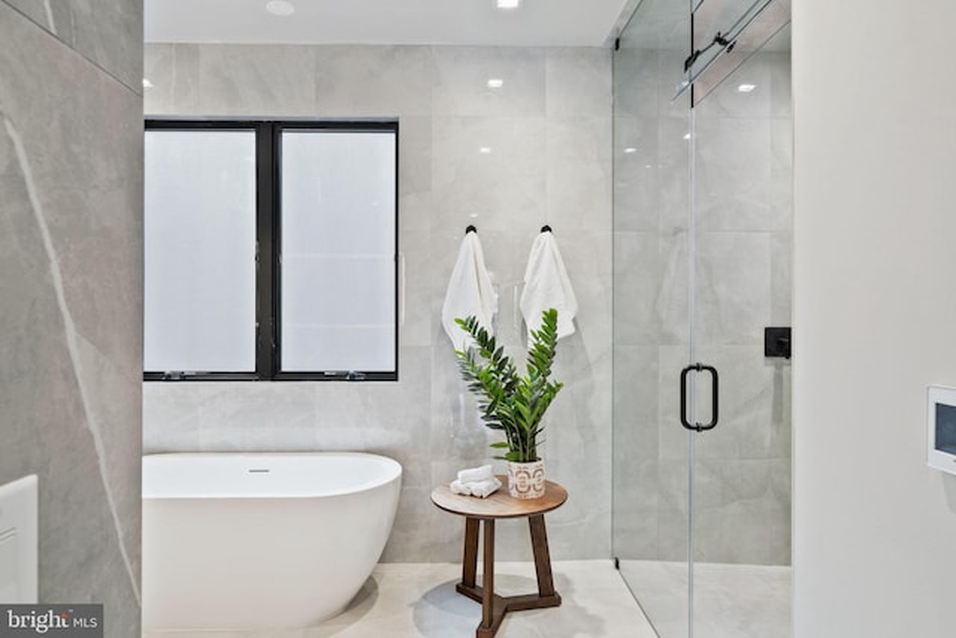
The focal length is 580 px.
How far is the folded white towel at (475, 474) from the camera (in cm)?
253.9
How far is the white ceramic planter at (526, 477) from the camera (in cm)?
243.9
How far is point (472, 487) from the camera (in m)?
2.48
